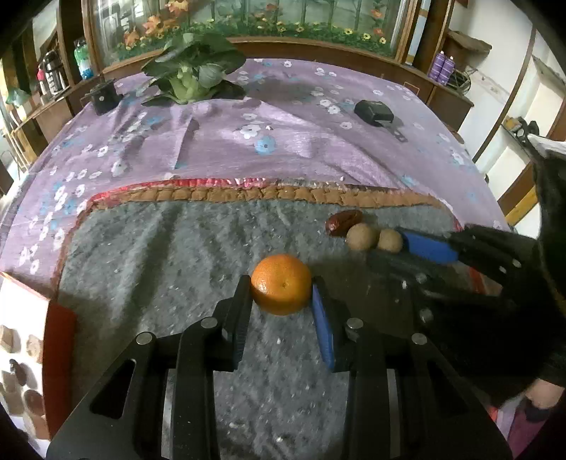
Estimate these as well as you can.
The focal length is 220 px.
**Along the viewing direction, how far away is the point at column 327, row 139, in m? Leave out the unit.**
0.206

**Which is at a greater distance from the camera, the point at column 280, row 312 or the point at column 426, row 157?**
point at column 426, row 157

**Which is closest to the camera between the point at column 383, row 349 and the point at column 287, row 363?**
point at column 383, row 349

**the depth at the point at column 121, row 280, in m? Leave out the unit.**
0.124

**In three-dimensional space, how far apart are the point at column 383, row 349 and the point at column 287, row 363, in m? Leave out the unit.**
0.070

**Would you say the point at column 102, row 289 sits under 0.048 metres away from the camera? True or false?**
false

